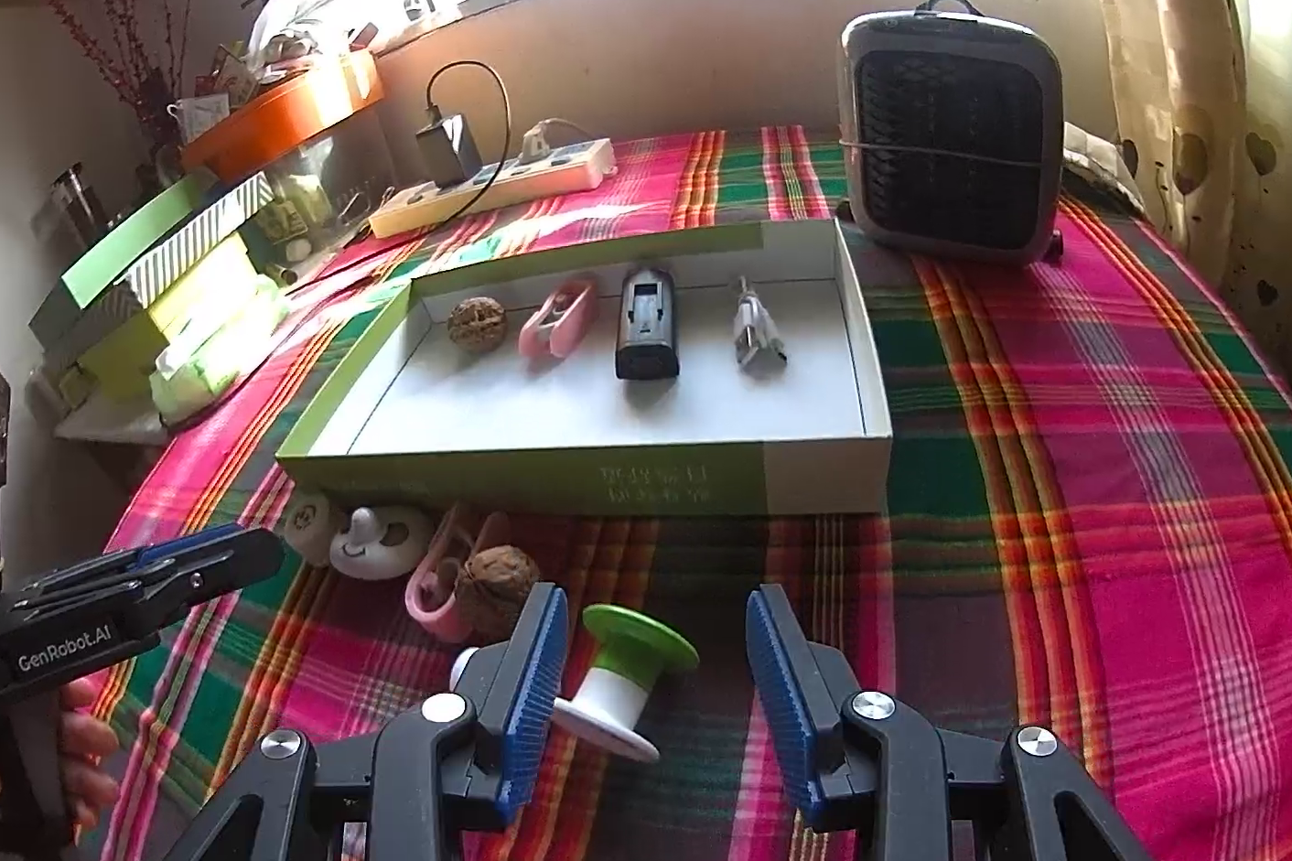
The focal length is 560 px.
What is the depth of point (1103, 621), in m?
0.125
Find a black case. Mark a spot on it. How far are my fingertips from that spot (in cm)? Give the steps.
Where the fingertips would meet: pixel (656, 612), depth: about 12.9 cm
Black case: pixel (648, 322), depth: about 23.6 cm
Ahead = object depth - fingertip depth = 23.6 - 12.9 = 10.7 cm
Right of the fingertips: about -0.3 cm
Down from the fingertips: about -9.4 cm
Distance = sqrt(ahead^2 + right^2 + down^2) = sqrt(10.7^2 + (-0.3)^2 + (-9.4)^2) = 14.2 cm
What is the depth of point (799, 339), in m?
0.237
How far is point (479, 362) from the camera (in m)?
0.281
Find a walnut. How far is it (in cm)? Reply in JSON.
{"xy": [476, 322], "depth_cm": 27.0}
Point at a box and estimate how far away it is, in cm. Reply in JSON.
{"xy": [675, 485], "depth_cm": 17.5}
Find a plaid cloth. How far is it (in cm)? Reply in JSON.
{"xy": [1114, 485], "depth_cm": 15.3}
